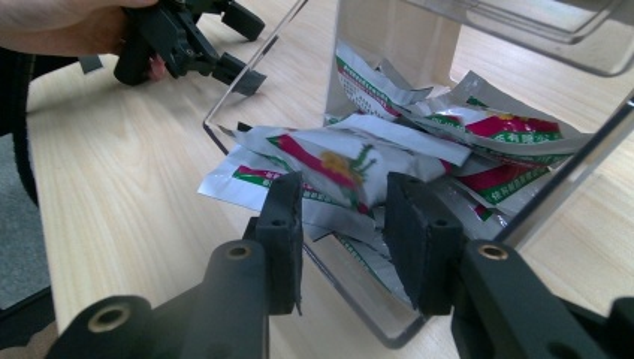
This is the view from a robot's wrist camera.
Tell me by how much the spot at (x=237, y=231) is farther from the camera than the spot at (x=416, y=296). Give it in centimeters.

12.4 centimetres.

Tell me by how much the spot at (x=271, y=62) is farther from the camera than the spot at (x=495, y=264). Give it in centimeters.

27.8 centimetres.

I want to know how far the spot at (x=389, y=344) is from the camera. Give it in centimeters.

15.7 centimetres.

what depth is the spot at (x=618, y=243) at
Give it in centimeters.

17.7 centimetres.

how far away is the spot at (x=482, y=87) from the camera in this shot
Give it in centimeters.

16.3 centimetres.

Can you estimate how far the spot at (x=618, y=243) is from the spot at (x=389, y=344) in centimeters?

13.9 centimetres.

